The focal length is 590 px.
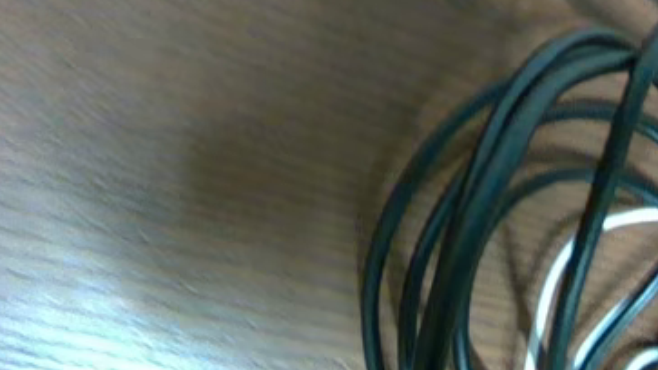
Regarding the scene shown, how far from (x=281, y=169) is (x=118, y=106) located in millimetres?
40

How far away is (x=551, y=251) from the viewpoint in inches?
6.69

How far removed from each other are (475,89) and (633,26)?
5.9 centimetres

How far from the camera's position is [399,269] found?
15.9cm

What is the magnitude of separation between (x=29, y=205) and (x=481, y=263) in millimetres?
114

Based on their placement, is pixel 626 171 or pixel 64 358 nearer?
pixel 64 358

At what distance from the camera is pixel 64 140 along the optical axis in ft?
0.47

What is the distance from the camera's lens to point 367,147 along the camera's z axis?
157mm

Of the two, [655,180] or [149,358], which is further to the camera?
[655,180]

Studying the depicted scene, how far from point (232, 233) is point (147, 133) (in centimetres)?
3.1

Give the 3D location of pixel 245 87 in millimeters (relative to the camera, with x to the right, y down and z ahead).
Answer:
(-20, -24, 151)

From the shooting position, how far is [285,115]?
0.15 meters

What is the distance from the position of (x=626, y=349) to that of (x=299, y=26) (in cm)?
13.8

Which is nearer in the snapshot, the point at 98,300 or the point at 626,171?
the point at 98,300

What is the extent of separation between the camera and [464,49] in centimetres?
16.3

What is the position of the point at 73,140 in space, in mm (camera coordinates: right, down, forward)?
(-57, -10, 143)

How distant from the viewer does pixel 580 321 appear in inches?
6.74

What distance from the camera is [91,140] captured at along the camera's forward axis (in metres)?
0.14

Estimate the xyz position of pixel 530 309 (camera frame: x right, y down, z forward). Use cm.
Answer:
(6.0, 3.7, 16.9)

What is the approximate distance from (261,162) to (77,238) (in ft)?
0.15

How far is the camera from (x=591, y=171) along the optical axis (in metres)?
0.17
